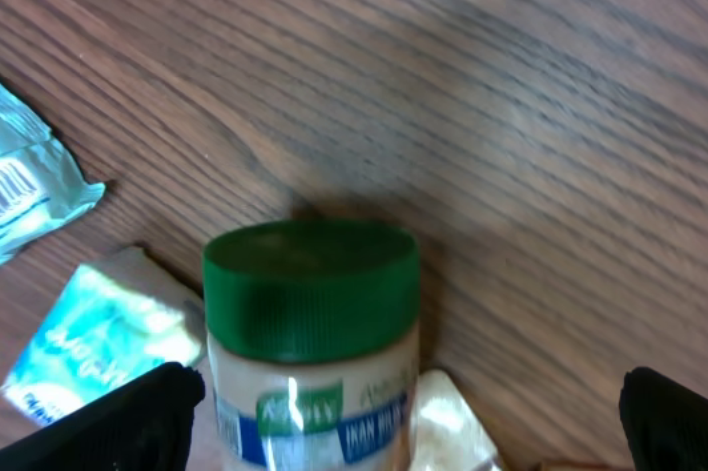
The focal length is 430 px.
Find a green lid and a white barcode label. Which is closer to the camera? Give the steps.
Green lid: at (312, 292), depth ≈ 11.1 cm
White barcode label: at (16, 185), depth ≈ 14.9 cm
Comparison: 11.1 < 14.9
Answer: green lid
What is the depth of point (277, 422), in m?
0.116
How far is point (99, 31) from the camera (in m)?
0.157
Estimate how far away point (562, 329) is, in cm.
17.9
